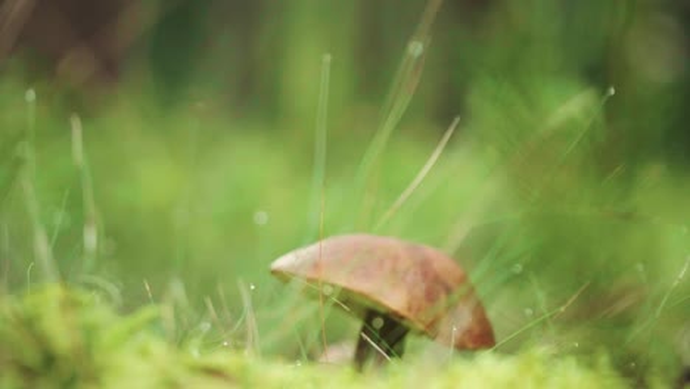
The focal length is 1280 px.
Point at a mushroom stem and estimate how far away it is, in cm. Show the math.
Location: (379, 339)
Opposite edges: (359, 369), (392, 319)
Span in pixels = √((392 - 359)² + (369 - 319)²) = 60 px
Actual span ≈ 1.9 cm
Depth = focal length · actual span / span in pixels = 1280 · 1.9 / 60 = 40.5 cm
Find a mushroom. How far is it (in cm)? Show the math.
Location: (392, 293)
Opposite edges: (283, 255), (493, 332)
Span in pixels = √((493 - 283)² + (332 - 255)²) = 224 px
Actual span ≈ 6.4 cm
Depth = focal length · actual span / span in pixels = 1280 · 6.4 / 224 = 36.6 cm
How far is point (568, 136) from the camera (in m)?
0.39
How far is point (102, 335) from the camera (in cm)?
27.2
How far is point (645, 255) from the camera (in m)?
0.40
